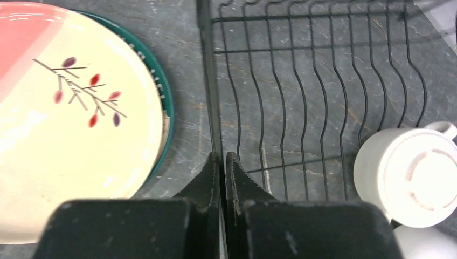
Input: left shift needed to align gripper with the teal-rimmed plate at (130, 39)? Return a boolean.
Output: True
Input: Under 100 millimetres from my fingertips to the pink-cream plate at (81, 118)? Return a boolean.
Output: False
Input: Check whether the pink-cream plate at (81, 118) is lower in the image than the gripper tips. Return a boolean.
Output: False
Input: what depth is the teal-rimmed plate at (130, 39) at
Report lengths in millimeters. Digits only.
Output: 232
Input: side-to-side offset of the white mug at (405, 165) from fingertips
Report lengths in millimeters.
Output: right 191
